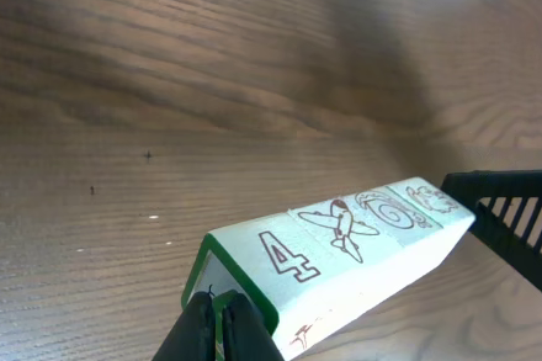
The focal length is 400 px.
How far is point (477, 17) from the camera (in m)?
0.503
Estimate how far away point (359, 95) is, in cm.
34.9
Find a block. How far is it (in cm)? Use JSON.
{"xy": [318, 259], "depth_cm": 10.5}
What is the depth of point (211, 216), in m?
0.252
